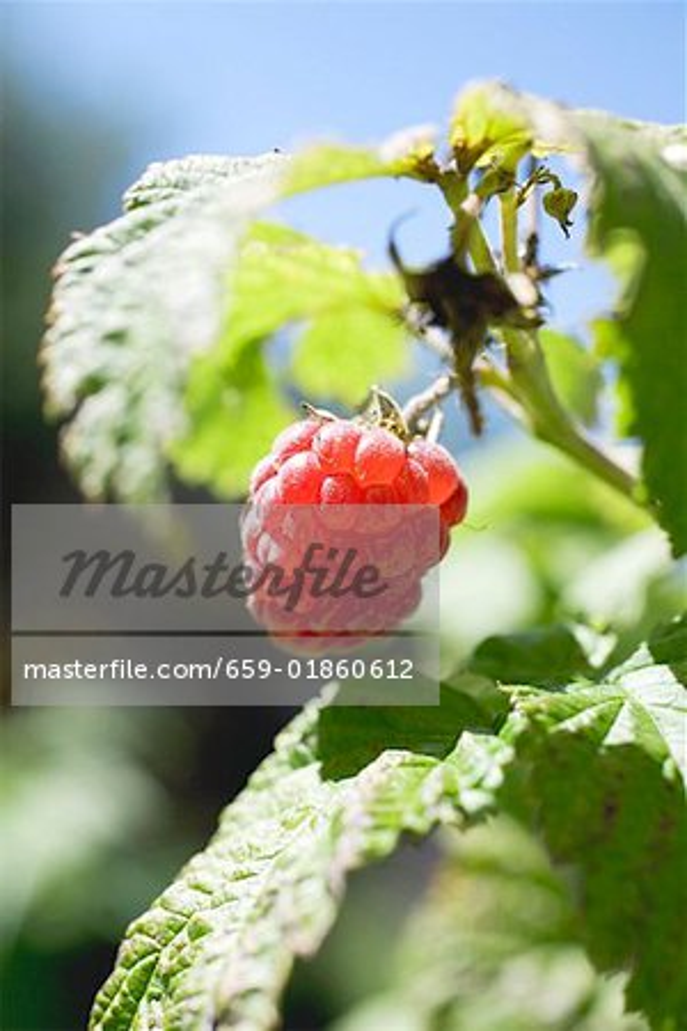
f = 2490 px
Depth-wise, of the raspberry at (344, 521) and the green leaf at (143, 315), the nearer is the green leaf.
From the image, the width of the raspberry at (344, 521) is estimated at 1.7cm.
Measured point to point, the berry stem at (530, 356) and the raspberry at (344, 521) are 2.3cm apart.
